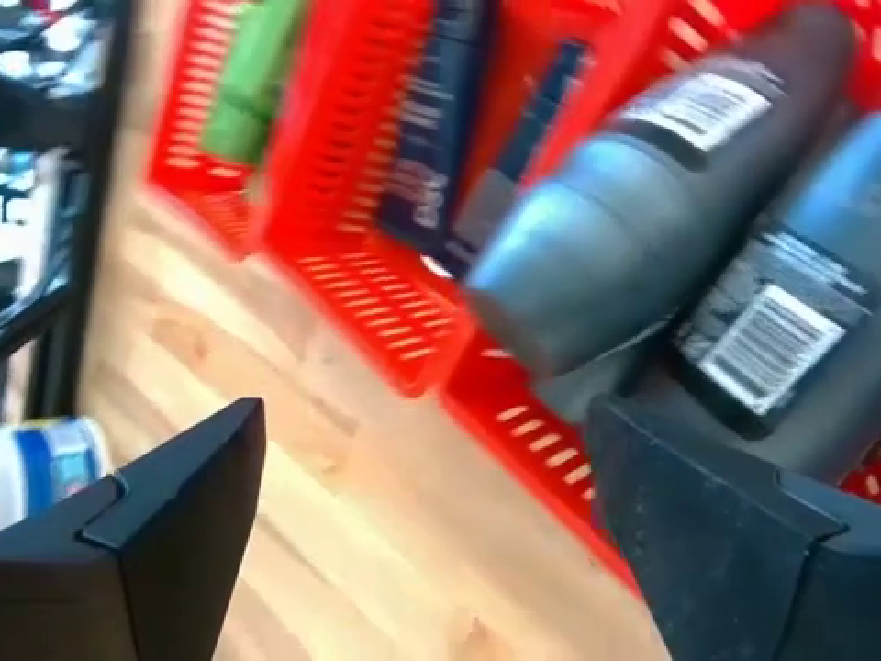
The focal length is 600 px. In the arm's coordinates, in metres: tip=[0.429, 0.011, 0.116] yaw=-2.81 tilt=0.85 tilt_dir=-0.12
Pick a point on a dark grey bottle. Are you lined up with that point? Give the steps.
Dark grey bottle: pixel (619, 237)
Where the gripper would land if it went straight down: (688, 379)
Offset right in the image ≈ 0.015 m (as if seen from straight overhead; perspective puts the point's pixel left of the landing spot)
Offset up in the image ≈ 0.037 m
Image right, in the arm's axes = (cos(yaw), sin(yaw)) = (cos(-2.81), sin(-2.81)) = (-0.946, -0.326)
Image up, in the arm's axes = (-sin(yaw), cos(yaw)) = (0.326, -0.946)
Move = offset right * image right + offset up * image up = 0.015 * (-0.946, -0.326) + 0.037 * (0.326, -0.946) = (-0.002, -0.040) m
Goal = tip + move = (0.429, 0.011) + (-0.002, -0.040) = (0.427, -0.029) m
Distance to move = sqrt((-0.002)^2 + (-0.040)^2) = 0.040 m
Lined up (within 0.02 m)? 0.040 >= 0.02, so no
